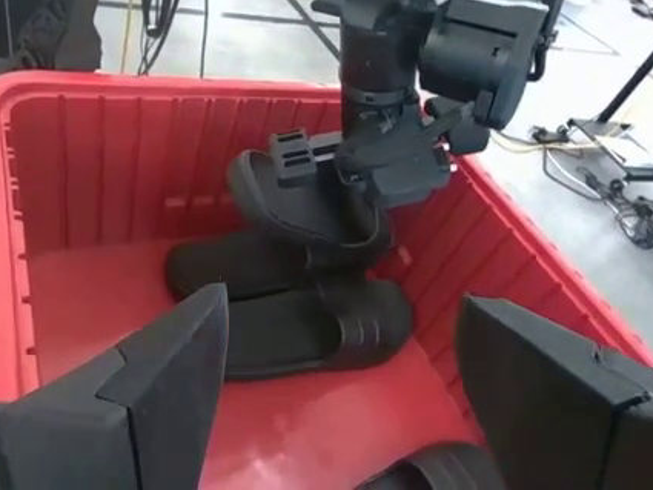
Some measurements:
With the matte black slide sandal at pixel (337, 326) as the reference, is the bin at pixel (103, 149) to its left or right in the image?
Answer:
left
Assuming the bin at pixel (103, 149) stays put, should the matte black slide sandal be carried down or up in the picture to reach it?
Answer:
up
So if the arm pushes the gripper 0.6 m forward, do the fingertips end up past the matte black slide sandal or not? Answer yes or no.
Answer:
yes
